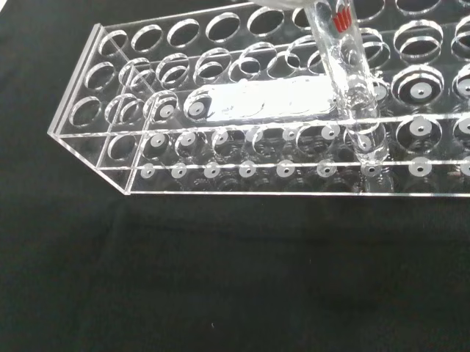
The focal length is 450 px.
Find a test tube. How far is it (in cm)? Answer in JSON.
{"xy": [332, 17], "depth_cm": 15.4}
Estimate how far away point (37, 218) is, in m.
0.317
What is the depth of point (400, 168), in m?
0.236
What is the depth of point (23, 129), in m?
0.372
